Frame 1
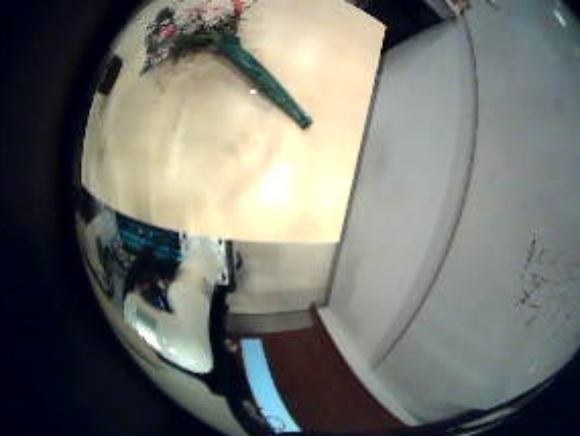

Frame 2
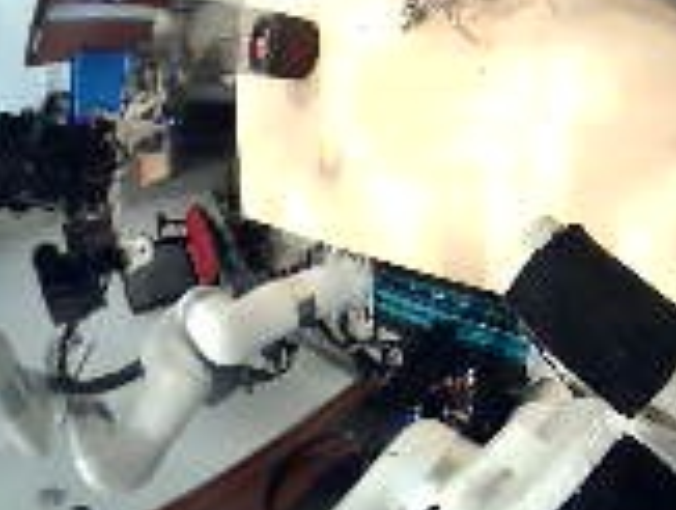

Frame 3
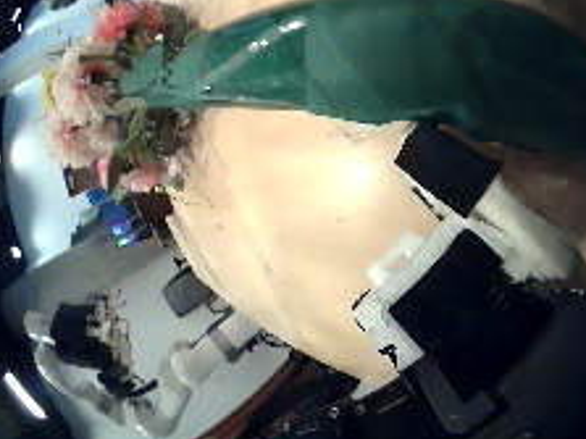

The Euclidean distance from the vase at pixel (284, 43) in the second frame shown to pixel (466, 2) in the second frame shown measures 310 mm.
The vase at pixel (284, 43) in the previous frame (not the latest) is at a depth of 468 mm.
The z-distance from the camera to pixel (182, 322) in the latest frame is 2124 mm.
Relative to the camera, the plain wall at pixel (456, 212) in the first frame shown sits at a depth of 355 mm.
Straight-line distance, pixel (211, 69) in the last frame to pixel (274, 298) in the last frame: 275 mm.
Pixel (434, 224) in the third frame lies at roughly 82 mm from the camera.
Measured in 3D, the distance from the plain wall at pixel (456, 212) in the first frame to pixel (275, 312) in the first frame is 1717 mm.
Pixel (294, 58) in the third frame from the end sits 240 mm from the camera.
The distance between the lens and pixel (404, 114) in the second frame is 408 mm.
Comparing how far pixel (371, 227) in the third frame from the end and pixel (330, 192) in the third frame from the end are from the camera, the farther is pixel (371, 227) in the third frame from the end.
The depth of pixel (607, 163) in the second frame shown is 227 mm.
